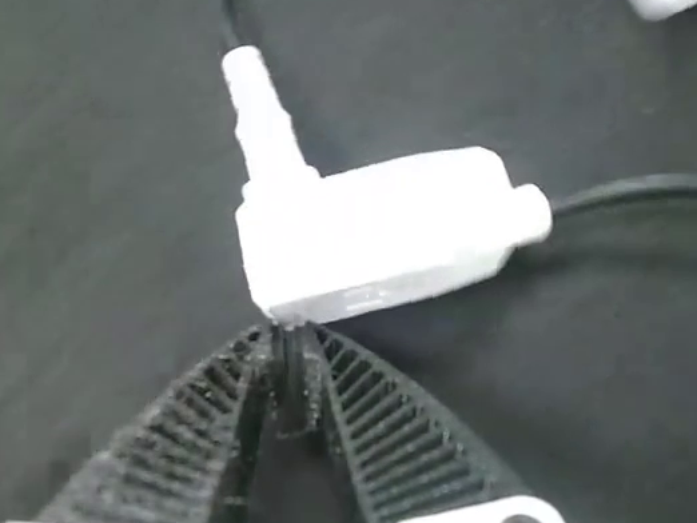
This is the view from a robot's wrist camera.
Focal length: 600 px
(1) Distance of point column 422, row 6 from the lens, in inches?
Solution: about 5.6 in
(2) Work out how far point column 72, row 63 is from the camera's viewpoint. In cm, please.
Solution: about 14.4 cm
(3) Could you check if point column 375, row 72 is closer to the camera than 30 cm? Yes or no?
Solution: yes
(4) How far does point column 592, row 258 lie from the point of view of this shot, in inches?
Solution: about 5.0 in
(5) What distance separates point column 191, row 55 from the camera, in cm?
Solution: about 14.2 cm
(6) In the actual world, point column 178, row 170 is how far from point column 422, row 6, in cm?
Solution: about 6.8 cm
